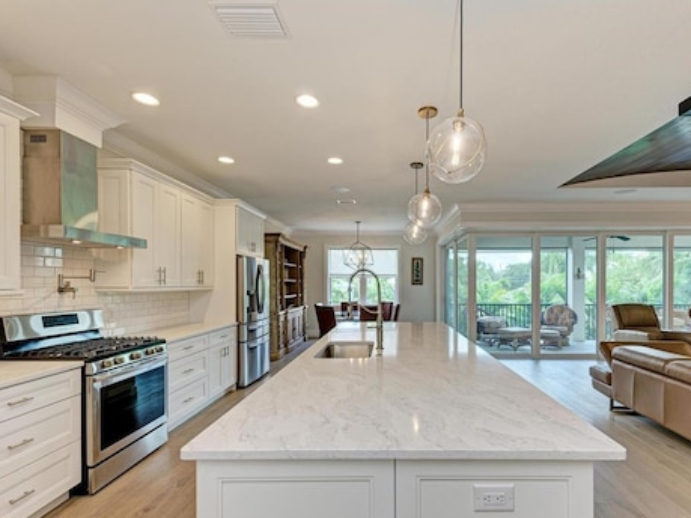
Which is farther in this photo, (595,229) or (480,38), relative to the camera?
(595,229)

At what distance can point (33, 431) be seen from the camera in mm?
2338

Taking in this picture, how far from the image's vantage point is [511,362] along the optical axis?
648 centimetres

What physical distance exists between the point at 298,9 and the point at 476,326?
5.72 meters

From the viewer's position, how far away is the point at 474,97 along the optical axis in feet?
8.78

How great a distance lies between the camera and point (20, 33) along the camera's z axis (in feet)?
7.60

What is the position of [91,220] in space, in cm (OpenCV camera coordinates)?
(-178, -26, 310)

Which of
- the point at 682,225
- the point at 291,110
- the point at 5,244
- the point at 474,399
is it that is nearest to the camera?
the point at 474,399

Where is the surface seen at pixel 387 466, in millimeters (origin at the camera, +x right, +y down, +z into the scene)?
(133, 626, 1167)

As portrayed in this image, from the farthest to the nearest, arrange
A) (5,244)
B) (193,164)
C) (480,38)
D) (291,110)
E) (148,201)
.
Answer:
(193,164)
(148,201)
(291,110)
(5,244)
(480,38)

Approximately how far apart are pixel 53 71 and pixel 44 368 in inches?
69.4

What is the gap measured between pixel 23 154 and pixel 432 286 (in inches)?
317

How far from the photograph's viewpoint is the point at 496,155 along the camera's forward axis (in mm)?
3888

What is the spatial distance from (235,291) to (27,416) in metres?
2.80

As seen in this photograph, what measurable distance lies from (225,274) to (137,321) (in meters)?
1.21

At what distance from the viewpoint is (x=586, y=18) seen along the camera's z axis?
1.85 m

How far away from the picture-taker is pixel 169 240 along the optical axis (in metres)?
4.16

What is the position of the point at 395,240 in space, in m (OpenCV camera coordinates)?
(1.28, -0.43, 9.78)

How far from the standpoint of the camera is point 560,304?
661 cm

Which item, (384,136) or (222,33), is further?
(384,136)

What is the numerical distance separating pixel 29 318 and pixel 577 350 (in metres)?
7.22

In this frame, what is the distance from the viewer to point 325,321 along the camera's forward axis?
8.30 meters
